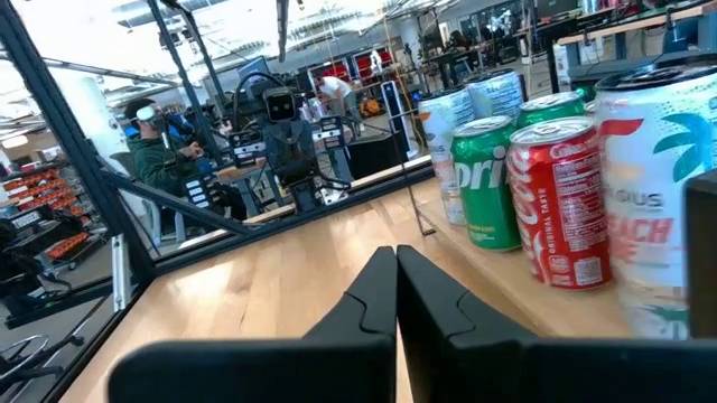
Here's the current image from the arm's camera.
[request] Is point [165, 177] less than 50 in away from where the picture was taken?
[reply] nope
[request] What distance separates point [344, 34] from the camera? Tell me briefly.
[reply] 163.2 in from the camera.
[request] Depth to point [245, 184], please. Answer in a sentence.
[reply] That's 83.5 in.
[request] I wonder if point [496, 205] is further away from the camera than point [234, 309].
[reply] nope
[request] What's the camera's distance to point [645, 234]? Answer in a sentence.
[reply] I'd say 7.6 in.
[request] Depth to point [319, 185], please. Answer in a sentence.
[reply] I'd estimate 31.5 in.
